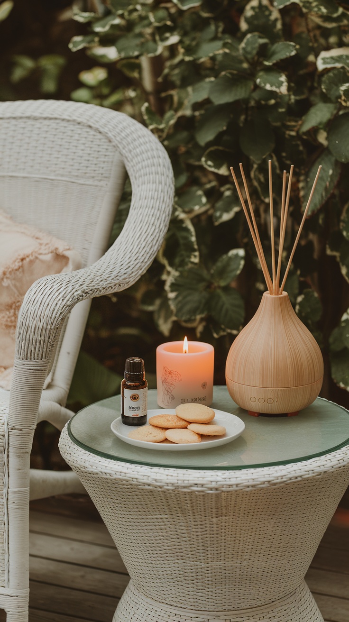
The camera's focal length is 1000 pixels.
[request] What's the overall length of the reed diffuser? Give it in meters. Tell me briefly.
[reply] Estimated 0.32 meters.
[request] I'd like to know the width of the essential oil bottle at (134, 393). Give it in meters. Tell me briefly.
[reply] About 0.03 meters across.
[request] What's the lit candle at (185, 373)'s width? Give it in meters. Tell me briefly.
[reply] The lit candle at (185, 373): about 0.07 meters.
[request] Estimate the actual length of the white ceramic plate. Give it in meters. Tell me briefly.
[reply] That's around 0.15 meters.
